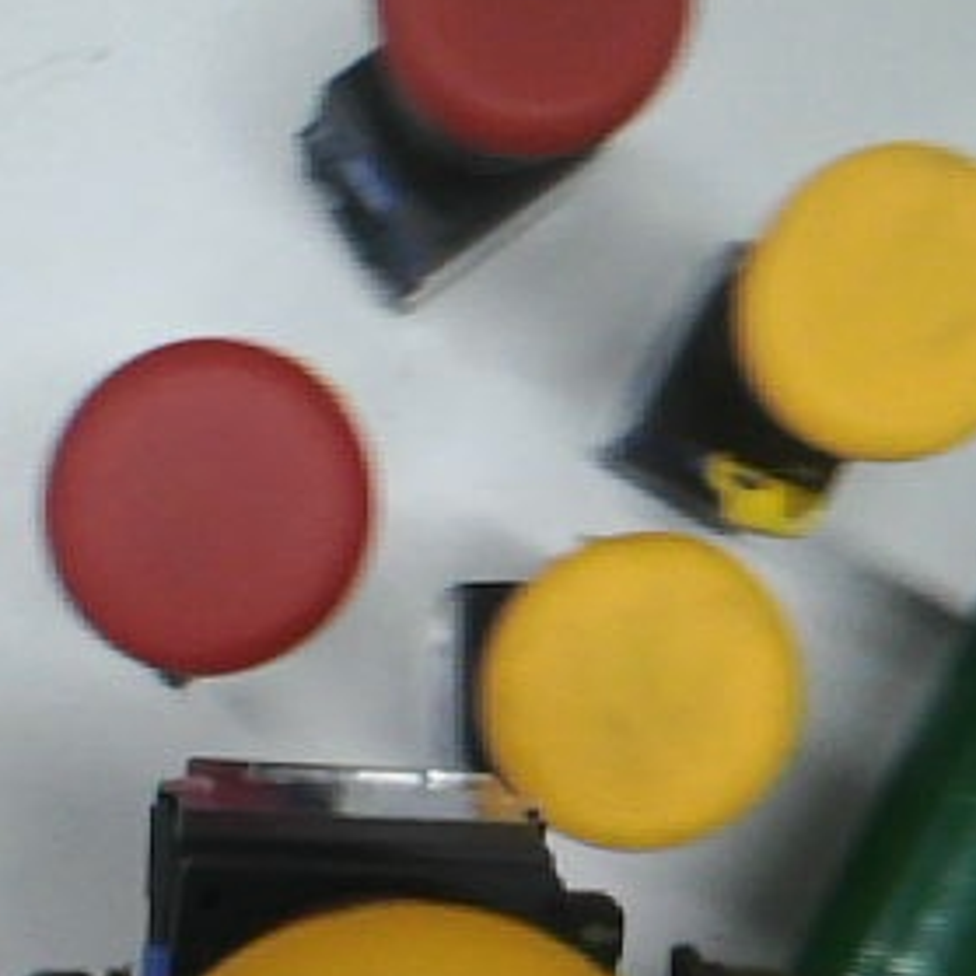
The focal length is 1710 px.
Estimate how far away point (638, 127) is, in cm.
27.7
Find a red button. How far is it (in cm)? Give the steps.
Pixel: (204, 481)
Opposite edges: (208, 341), (208, 673)
Span in pixels = 673 - 341 = 332 px
Actual span ≈ 3.7 cm
Distance from the camera = focal length · actual span / span in pixels = 1710 · 3.7 / 332 = 19.1 cm
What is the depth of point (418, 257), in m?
0.25
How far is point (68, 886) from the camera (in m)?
0.27
